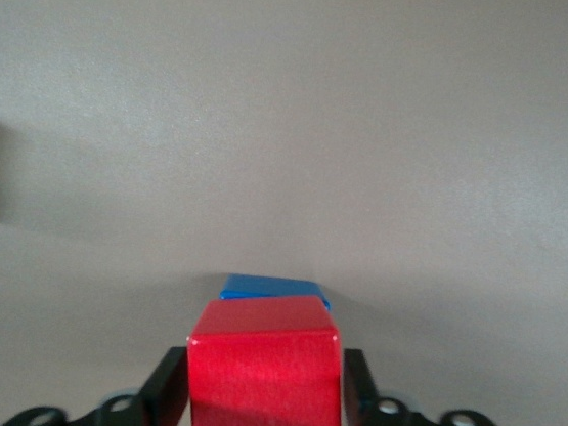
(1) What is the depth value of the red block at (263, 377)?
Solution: It's about 12.8 cm away.
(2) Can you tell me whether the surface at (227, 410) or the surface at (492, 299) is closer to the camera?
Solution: Looks like the surface at (227, 410).
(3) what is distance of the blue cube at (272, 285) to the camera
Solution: 20.7 cm from the camera.
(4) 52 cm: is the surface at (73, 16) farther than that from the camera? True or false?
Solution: False
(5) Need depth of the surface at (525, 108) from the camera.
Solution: That's 22.4 cm.
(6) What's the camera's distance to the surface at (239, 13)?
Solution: Depth: 21.8 cm.
